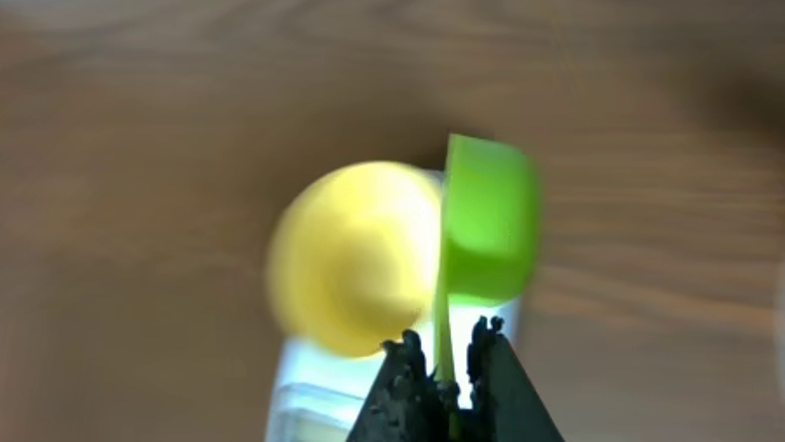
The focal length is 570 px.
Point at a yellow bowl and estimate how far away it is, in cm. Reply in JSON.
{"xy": [355, 239], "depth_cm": 38.8}
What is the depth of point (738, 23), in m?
0.380
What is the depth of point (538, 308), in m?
0.370
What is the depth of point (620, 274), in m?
0.358
